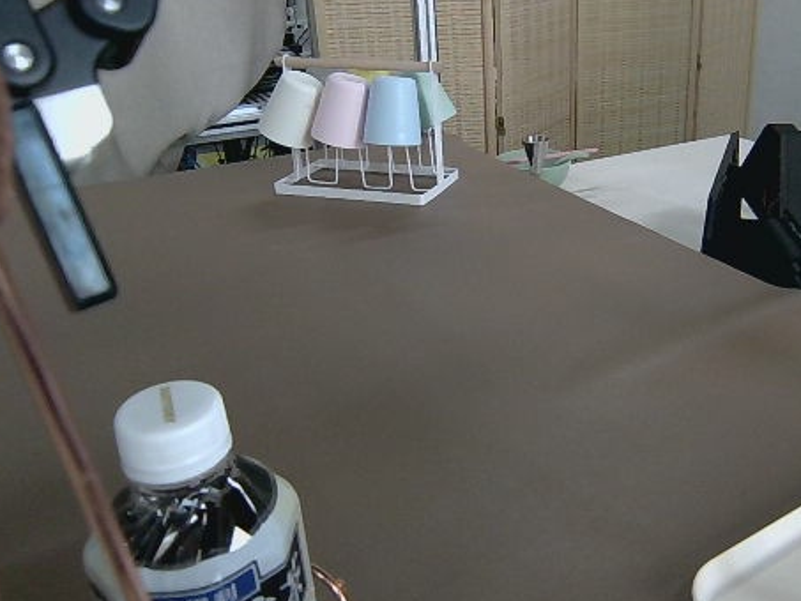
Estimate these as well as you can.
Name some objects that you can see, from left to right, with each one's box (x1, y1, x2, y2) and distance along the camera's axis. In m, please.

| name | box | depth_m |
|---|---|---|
| pastel cup | [258, 71, 322, 148] | 1.068 |
| white cup rack | [274, 57, 460, 205] | 1.195 |
| pastel cup | [311, 72, 370, 148] | 1.047 |
| pastel cup | [364, 76, 423, 147] | 1.041 |
| pastel cup | [414, 72, 456, 133] | 1.113 |
| small green bowl | [497, 150, 573, 186] | 1.413 |

